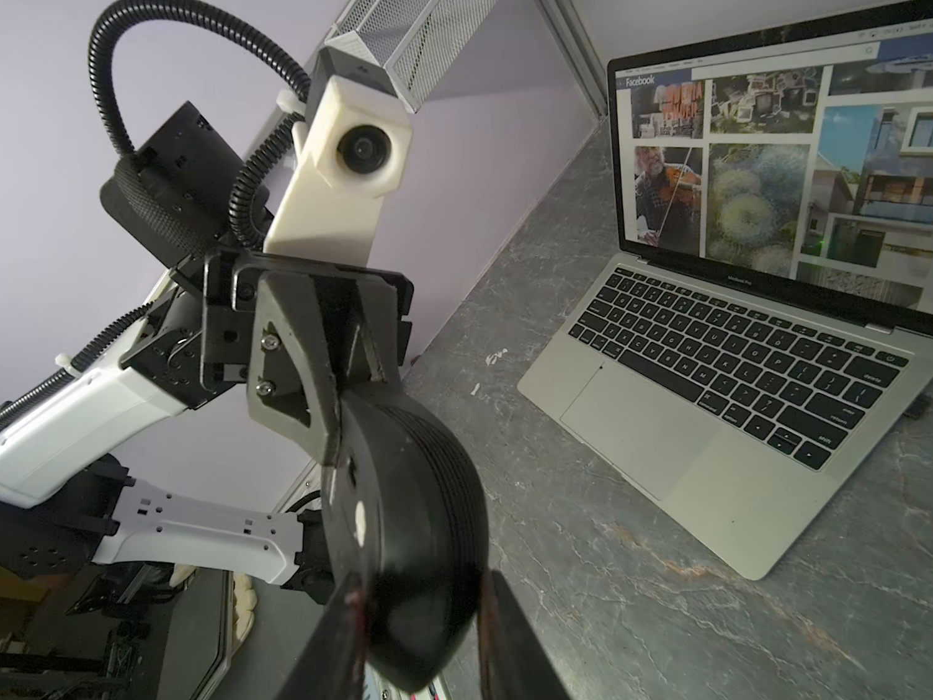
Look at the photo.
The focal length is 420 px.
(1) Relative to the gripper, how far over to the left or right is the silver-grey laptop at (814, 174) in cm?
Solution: That's 29.3cm to the right.
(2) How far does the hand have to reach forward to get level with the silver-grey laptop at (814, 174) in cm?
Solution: Estimated 27.7cm.
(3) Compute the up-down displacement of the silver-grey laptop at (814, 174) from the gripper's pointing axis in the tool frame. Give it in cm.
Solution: Moving 6.6cm up aligns it.
